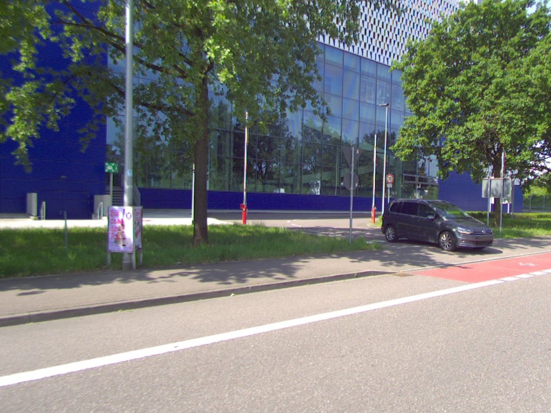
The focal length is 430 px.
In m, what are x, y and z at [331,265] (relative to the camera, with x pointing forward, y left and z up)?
(10.08, -1.34, -1.34)

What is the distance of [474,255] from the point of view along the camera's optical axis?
12967 mm

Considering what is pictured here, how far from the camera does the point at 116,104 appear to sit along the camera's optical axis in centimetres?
1574

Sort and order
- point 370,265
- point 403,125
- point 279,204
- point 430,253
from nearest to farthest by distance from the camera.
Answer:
1. point 370,265
2. point 430,253
3. point 403,125
4. point 279,204

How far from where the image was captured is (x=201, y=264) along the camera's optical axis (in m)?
9.78

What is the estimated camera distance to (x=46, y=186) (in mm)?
24493

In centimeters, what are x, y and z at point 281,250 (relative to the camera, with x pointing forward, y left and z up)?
(1173, -18, -115)

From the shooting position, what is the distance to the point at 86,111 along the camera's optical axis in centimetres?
2551

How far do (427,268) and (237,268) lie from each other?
15.7 feet

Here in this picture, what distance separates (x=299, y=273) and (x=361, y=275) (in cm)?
144

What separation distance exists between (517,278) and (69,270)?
914 centimetres

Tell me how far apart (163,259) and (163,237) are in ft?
22.2

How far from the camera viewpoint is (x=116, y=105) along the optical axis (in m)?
15.8

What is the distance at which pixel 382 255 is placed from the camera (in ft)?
40.4

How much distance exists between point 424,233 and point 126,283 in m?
10.7

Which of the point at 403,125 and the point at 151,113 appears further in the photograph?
the point at 403,125

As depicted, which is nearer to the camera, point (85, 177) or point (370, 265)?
point (370, 265)

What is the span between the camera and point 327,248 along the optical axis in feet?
40.7

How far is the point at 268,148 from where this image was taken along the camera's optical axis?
65.0 meters

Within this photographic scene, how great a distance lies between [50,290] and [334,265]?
5.70m

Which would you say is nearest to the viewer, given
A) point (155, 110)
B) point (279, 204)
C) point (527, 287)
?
point (527, 287)

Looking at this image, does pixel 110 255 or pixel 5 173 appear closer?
pixel 110 255

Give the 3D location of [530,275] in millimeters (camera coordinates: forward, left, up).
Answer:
(9344, -5789, -1515)
